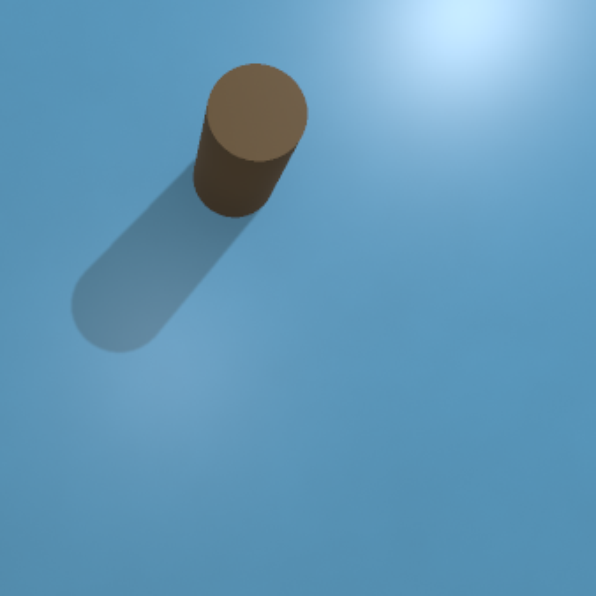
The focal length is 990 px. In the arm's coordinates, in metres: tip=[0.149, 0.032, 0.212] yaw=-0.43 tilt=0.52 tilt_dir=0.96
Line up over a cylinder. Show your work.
Cylinder: at (247, 138)
Where the gripper would land: (188, 467)
Error right in the picture ≈ 0.015 m
Error up in the picture ≈ 0.105 m
Picture right, in the arm's axes = (cos(yaw), sin(yaw)) = (cos(-0.43), sin(-0.43)) = (0.909, -0.417)
Picture up, in the arm's axes = (-sin(yaw), cos(yaw)) = (0.417, 0.909)
Move = error right × picture right + error up × picture up = 0.015 × (0.909, -0.417) + 0.105 × (0.417, 0.909) = (0.057, 0.089) m
Target = tip + move = (0.149, 0.032) + (0.057, 0.089) = (0.206, 0.121) m
Distance to move = √(0.057² + 0.089²) = 0.106 m
Lined up before moving (within 0.02 m)? 0.106 ≥ 0.02, so no
